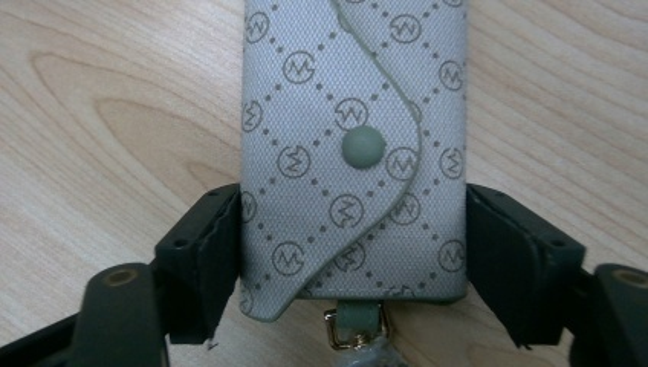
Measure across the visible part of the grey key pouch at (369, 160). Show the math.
Real size ~ 5.2 cm
Endpoints: (243, 160), (463, 160)
Size in pixels = 463 - 243 = 220 px
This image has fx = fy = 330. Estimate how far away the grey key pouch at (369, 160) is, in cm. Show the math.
Depth = focal length * real size / size in pixels = 330 * 5.2 / 220 = 7.8 cm
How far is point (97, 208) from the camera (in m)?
0.112
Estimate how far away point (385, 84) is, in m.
0.075
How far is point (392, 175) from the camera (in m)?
0.075
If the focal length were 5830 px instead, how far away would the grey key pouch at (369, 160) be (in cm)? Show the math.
Depth = focal length * real size / size in pixels = 5830 * 5.2 / 220 = 137.8 cm
